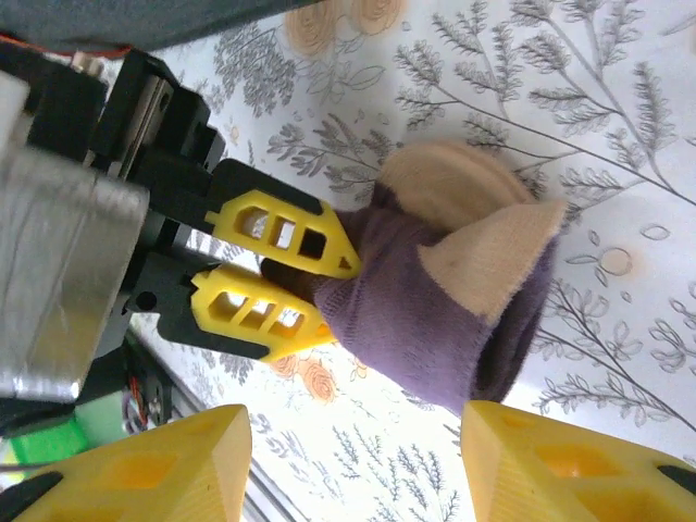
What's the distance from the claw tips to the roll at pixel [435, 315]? about 4.3 centimetres
